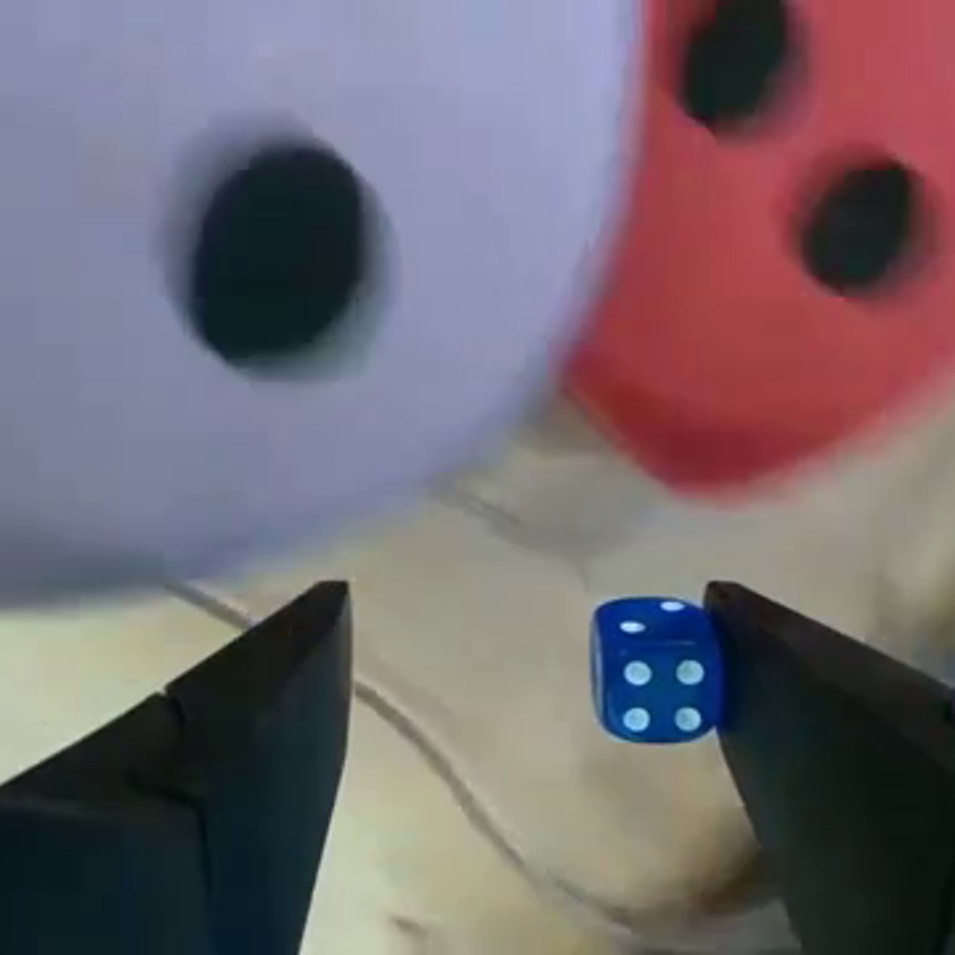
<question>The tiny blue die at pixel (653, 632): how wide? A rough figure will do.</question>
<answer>15 millimetres</answer>
